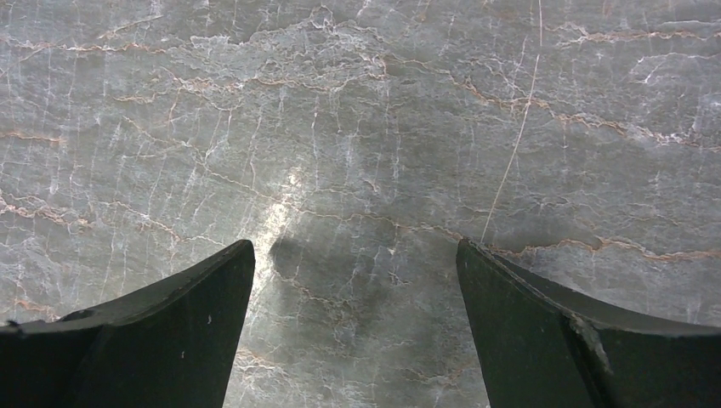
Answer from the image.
**Question:** Say the depth of pixel column 391, row 366. (in m) Leave out the unit.
**Answer:** 0.156

**Question:** In this picture, how far from the camera is pixel column 339, row 176 (m)? Leave out the unit.
**Answer:** 0.163

**Question:** I'm wondering how far pixel column 460, row 221 is from pixel column 391, row 366. (in m) Leave out the unit.
**Answer:** 0.068

**Question:** i need the depth for pixel column 288, row 263
(in m) Leave out the unit.
**Answer:** 0.165

**Question:** So how far away from us is pixel column 326, row 325 in this picture (m)? Leave out the unit.
**Answer:** 0.161

